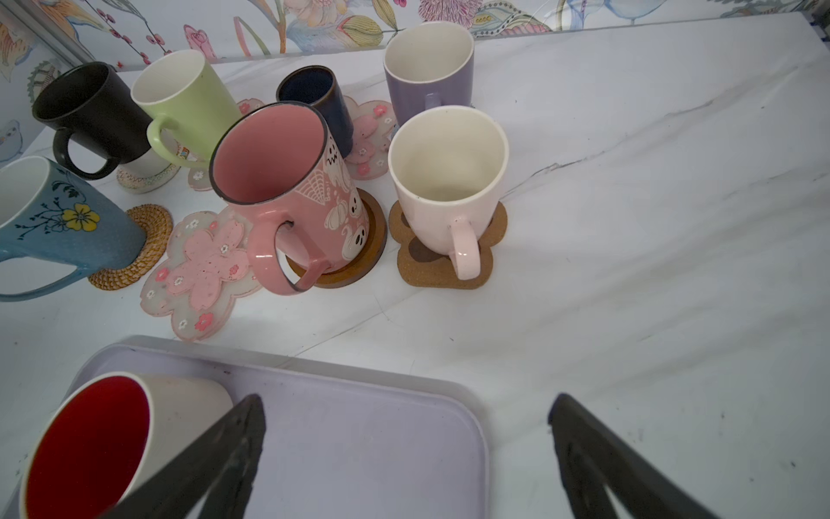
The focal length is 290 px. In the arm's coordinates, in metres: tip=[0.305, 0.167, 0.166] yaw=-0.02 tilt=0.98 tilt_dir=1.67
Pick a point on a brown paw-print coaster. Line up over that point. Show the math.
Brown paw-print coaster: at (422, 264)
Where the gripper would land: (434, 412)
Gap right in the picture ≈ -0.004 m
Gap up in the picture ≈ 0.117 m
Picture right, in the arm's axes = (cos(yaw), sin(yaw)) = (cos(-0.02), sin(-0.02)) = (1.000, -0.020)
Picture up, in the arm's axes = (-sin(yaw), cos(yaw)) = (0.020, 1.000)
Move = gap right * picture right + gap up * picture up = -0.004 * (1.000, -0.020) + 0.117 * (0.020, 1.000) = (-0.002, 0.117) m
Target = tip + move = (0.305, 0.167) + (-0.002, 0.117) = (0.303, 0.284) m
Distance to move = sqrt((-0.002)^2 + 0.117^2) = 0.117 m
Lined up before the move (within 0.02 m)? 0.117 >= 0.02, so no
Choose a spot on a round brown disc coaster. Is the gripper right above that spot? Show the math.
Round brown disc coaster: at (374, 243)
Where the gripper would land: (434, 412)
Gap right in the picture ≈ -0.051 m
Gap up in the picture ≈ 0.140 m
Picture right, in the arm's axes = (cos(yaw), sin(yaw)) = (cos(-0.02), sin(-0.02)) = (1.000, -0.020)
Picture up, in the arm's axes = (-sin(yaw), cos(yaw)) = (0.020, 1.000)
Move = gap right * picture right + gap up * picture up = -0.051 * (1.000, -0.020) + 0.140 * (0.020, 1.000) = (-0.048, 0.141) m
Target = tip + move = (0.305, 0.167) + (-0.048, 0.141) = (0.257, 0.308) m
Distance to move = sqrt((-0.048)^2 + 0.141^2) = 0.149 m
Lined up (within 0.02 m)? 0.149 >= 0.02, so no
